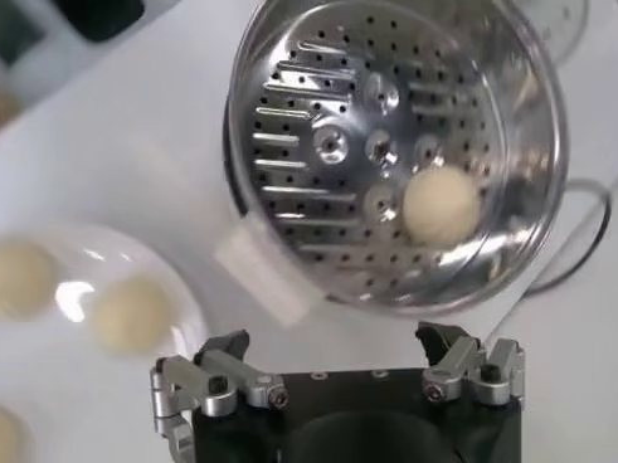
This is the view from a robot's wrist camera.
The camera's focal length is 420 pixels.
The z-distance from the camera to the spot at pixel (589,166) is 648 millimeters.
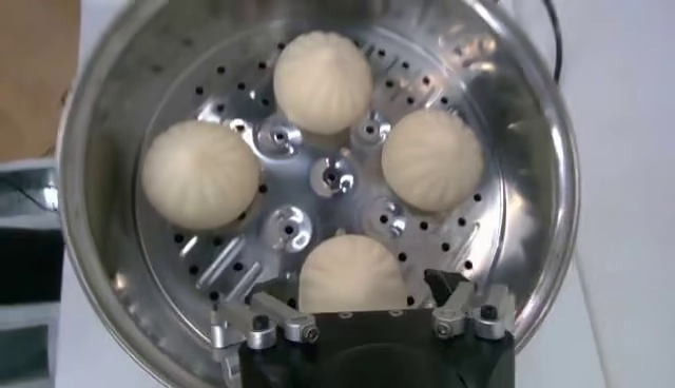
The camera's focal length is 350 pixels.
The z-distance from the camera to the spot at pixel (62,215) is 176 millimeters.
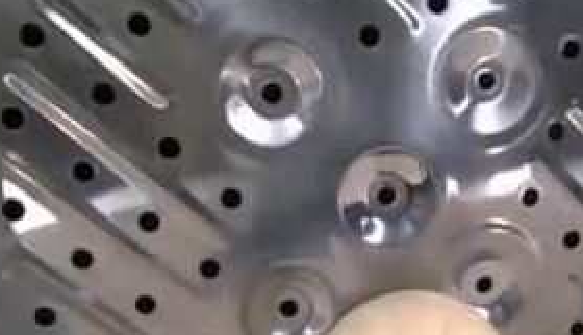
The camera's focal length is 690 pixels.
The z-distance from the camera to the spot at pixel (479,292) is 247 millimeters.
